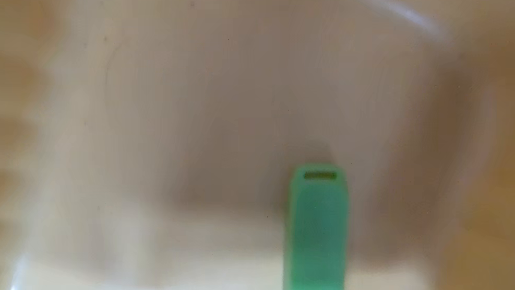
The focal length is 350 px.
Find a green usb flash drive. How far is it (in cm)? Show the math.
Position in the image: (318, 189)
Edge pixels: (285, 256), (346, 259)
Span in the image = sqrt((346 - 285)^2 + (259 - 256)^2) = 61 px
Actual span ≈ 1.9 cm
Distance from the camera = focal length * actual span / span in the image = 350 * 1.9 / 61 = 10.9 cm
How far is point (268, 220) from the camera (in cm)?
12.4
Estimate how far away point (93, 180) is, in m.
0.12
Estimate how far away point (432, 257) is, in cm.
12.6
